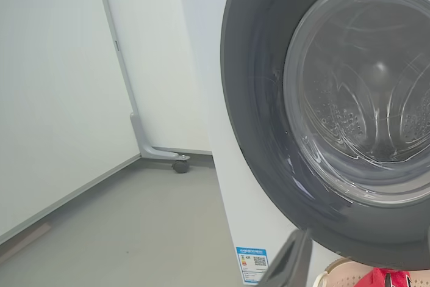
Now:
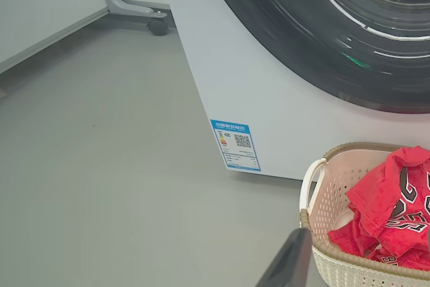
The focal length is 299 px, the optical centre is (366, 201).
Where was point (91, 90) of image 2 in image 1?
[126, 222]
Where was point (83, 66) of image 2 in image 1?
[118, 202]
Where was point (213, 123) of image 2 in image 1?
[237, 249]
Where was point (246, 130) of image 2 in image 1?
[263, 253]
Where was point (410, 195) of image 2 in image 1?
out of view
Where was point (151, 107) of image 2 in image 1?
[176, 234]
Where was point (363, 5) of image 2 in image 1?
[348, 167]
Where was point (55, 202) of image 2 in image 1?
out of view
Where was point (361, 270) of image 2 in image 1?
out of view
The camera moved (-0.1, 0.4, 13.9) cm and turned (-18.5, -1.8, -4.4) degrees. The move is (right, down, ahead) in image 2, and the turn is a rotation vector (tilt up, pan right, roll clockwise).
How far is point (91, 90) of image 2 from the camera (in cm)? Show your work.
Match in image 1: (126, 222)
Lens distortion: too large to triangulate
Estimated depth ≈ 65.8 cm
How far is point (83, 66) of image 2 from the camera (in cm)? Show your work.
Match in image 1: (118, 202)
Lens distortion: too large to triangulate
Estimated depth ≈ 71.3 cm
